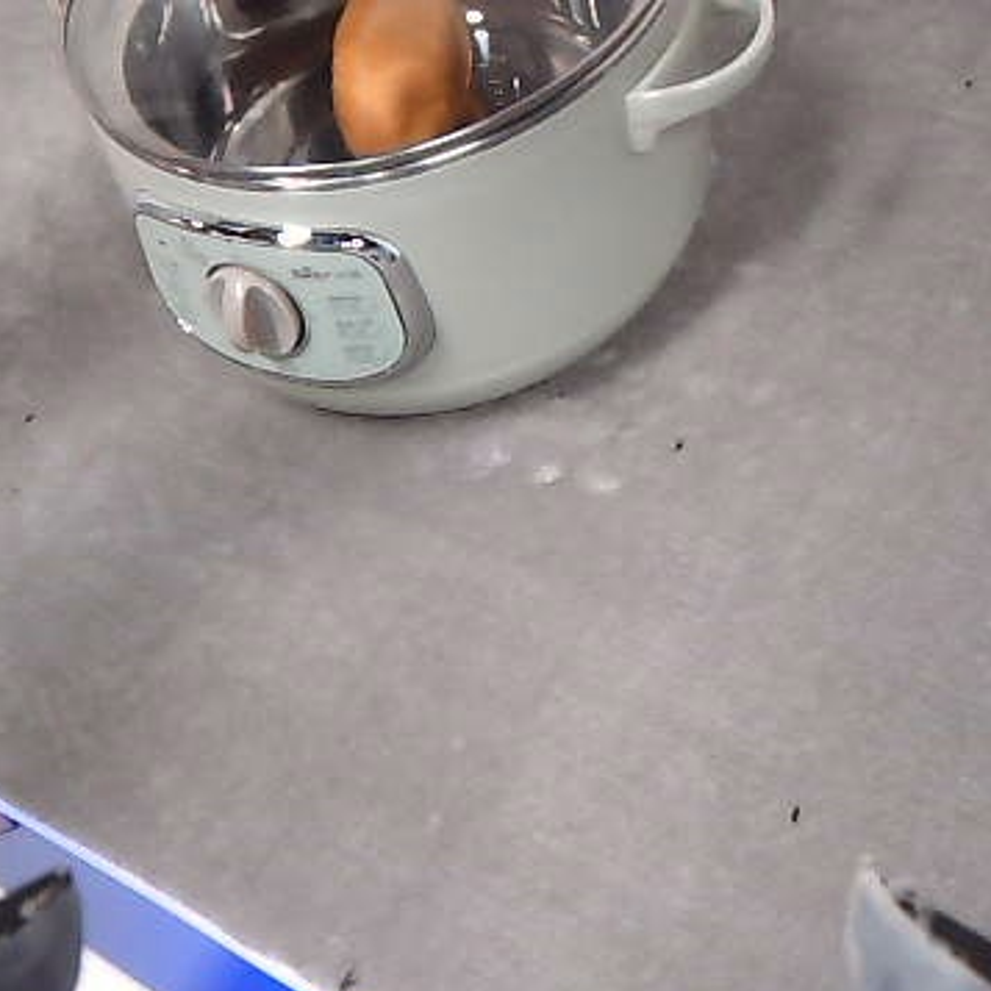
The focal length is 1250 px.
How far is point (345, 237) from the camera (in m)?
0.437
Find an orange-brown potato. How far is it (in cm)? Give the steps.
Pixel: (403, 70)
Edges: (334, 83), (471, 58)
Size in the image = sqrt((471 - 334)^2 + (83 - 58)^2) = 139 px
Physical size: about 5.6 cm
Distance = focal length * physical size / size in the image = 1250 * 5.6 / 139 = 50.4 cm
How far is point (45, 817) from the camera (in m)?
0.471
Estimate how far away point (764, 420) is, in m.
0.503
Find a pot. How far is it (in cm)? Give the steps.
Pixel: (523, 251)
Edges: (131, 208), (703, 208)
Size in the image = 703 - 131 = 572 px
Physical size: about 22.4 cm
Distance = focal length * physical size / size in the image = 1250 * 22.4 / 572 = 49.0 cm
